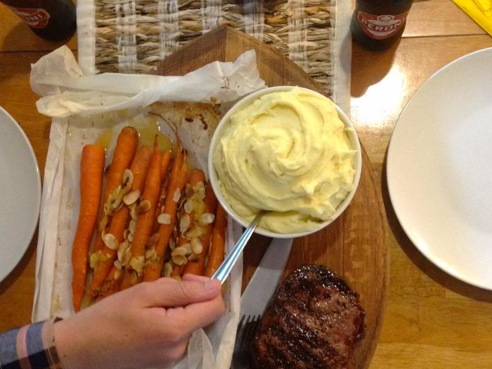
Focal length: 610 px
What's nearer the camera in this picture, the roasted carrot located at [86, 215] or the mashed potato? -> the mashed potato
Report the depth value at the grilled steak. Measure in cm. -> 64 centimeters
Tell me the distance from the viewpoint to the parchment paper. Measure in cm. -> 73 centimeters
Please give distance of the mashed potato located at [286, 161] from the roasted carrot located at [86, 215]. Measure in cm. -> 25 centimeters
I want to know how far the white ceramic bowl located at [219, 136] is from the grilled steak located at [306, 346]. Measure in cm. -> 24 centimeters
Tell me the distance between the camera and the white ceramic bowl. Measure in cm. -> 66 centimeters
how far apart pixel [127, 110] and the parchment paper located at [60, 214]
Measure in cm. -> 15 centimeters
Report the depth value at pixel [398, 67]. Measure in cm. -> 72 centimeters
